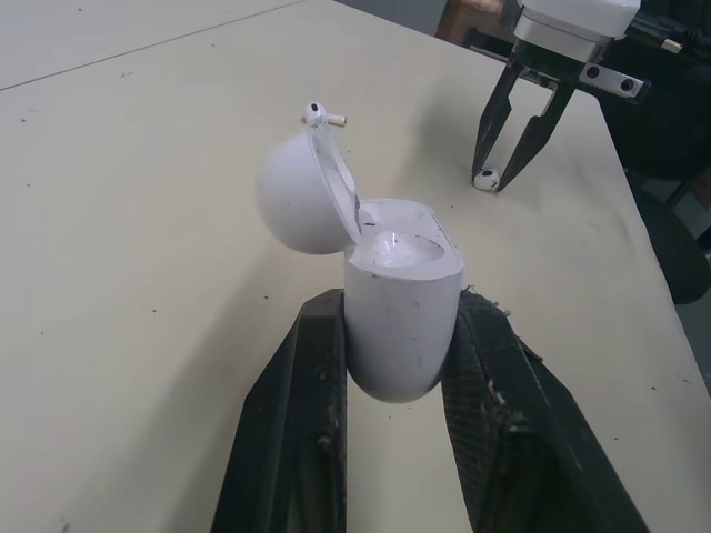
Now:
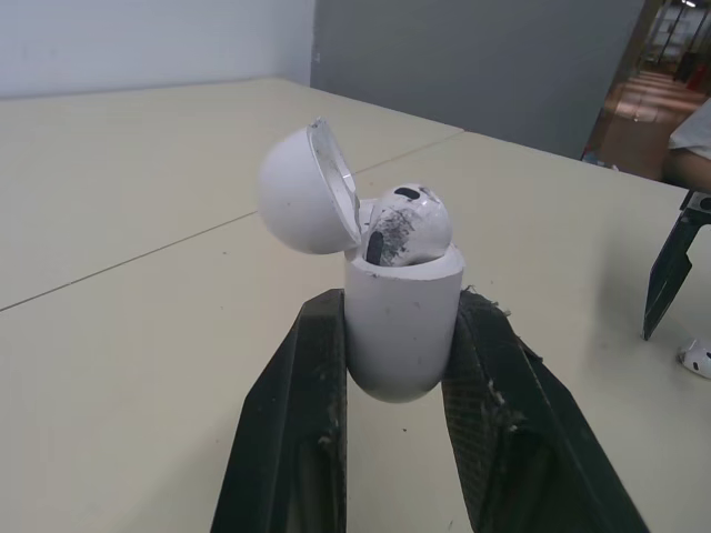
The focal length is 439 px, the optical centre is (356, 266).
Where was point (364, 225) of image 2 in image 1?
moved
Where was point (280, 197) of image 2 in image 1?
moved
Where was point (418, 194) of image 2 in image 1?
moved
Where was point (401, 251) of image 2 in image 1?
moved
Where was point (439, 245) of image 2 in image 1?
moved
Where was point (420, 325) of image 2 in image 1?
moved
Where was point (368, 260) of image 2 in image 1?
moved
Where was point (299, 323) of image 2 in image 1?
on the gripper
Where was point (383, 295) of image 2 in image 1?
moved
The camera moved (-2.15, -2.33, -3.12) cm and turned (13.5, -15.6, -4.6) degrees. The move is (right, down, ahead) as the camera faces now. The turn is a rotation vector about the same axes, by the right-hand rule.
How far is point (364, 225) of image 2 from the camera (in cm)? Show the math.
Same point in image 1: it moved, so can't triangulate
Estimated depth ≈ 7.2 cm
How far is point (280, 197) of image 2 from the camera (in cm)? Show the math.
Same point in image 1: it moved, so can't triangulate
Estimated depth ≈ 6.8 cm
